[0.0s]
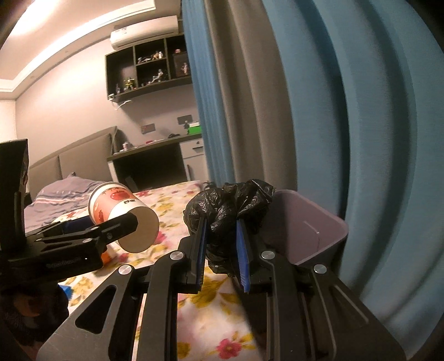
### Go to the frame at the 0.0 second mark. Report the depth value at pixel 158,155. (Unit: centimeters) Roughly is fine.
169 cm.

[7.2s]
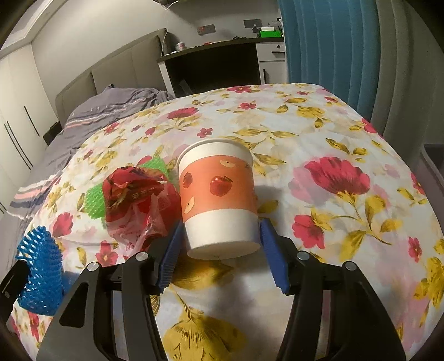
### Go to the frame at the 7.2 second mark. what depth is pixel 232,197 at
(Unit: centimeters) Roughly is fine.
11 cm.

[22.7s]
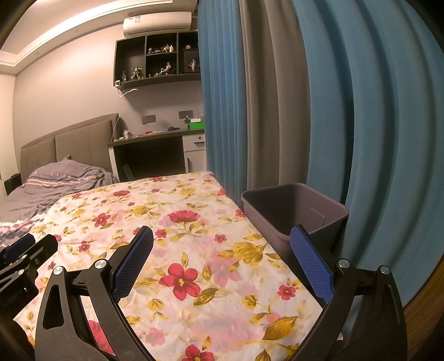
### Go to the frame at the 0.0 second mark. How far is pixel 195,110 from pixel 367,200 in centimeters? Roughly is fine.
206 cm.

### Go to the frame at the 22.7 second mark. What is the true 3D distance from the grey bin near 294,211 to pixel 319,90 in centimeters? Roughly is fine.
40 cm.

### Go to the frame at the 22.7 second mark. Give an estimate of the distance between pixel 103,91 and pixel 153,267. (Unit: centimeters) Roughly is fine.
223 cm.

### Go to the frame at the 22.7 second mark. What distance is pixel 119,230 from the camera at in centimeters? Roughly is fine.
39 cm.

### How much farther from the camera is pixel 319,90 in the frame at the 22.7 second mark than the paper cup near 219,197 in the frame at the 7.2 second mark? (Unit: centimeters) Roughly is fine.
25 cm.

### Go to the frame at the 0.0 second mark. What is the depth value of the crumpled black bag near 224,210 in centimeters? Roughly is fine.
12 cm.

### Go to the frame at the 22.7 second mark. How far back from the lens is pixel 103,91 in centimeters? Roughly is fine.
153 cm.

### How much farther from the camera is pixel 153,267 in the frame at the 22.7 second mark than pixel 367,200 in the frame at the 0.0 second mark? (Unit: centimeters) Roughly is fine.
10 cm.

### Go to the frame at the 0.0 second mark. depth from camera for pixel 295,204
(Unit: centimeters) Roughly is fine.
42 cm.

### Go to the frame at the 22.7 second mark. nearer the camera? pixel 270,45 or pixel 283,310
Pixel 283,310.

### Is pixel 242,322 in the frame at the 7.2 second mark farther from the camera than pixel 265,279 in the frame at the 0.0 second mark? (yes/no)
Yes.

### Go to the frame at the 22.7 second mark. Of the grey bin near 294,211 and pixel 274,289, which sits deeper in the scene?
The grey bin near 294,211.

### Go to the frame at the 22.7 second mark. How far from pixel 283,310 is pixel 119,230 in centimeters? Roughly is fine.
42 cm.

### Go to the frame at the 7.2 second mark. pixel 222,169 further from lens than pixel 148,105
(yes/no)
No.

